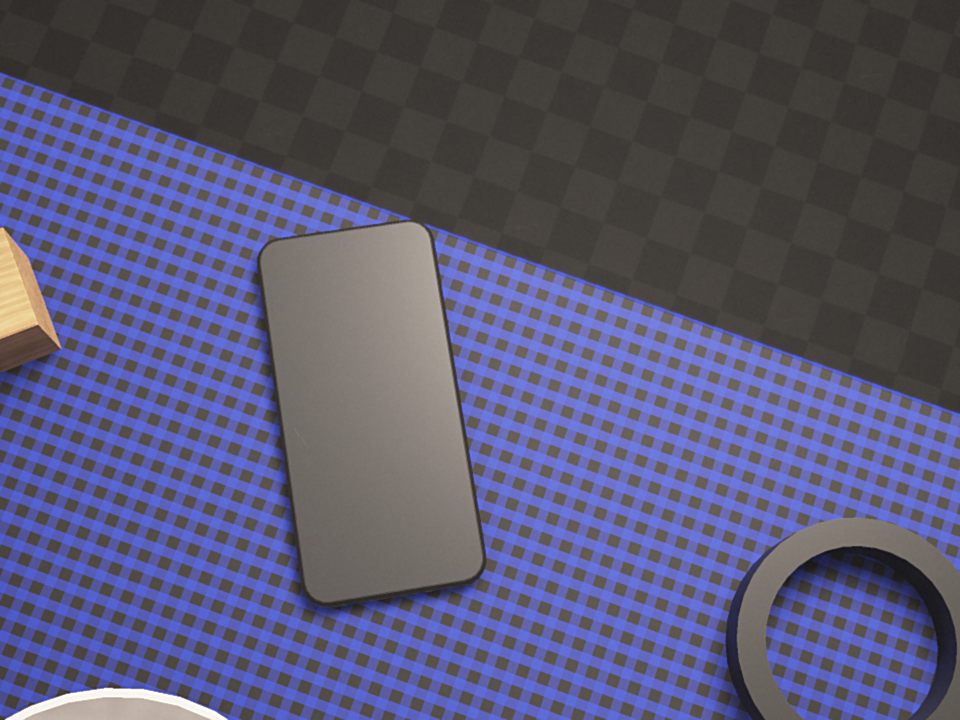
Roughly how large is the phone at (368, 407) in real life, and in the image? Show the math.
True span ≈ 15.6 cm
Edge pixels: (341, 229), (397, 596)
Apparent span = √((397 − 341)² + (596 − 229)²) = 371 px
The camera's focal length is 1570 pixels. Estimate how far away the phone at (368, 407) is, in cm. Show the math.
Depth = focal length × true span / apparent span = 1570 × 15.6 / 371 = 66.0 cm
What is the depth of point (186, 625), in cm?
63.3
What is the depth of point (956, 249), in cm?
165.0
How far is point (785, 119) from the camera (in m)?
1.677
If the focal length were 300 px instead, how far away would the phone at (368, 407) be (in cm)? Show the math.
Depth = focal length × true span / apparent span = 300 × 15.6 / 371 = 12.6 cm
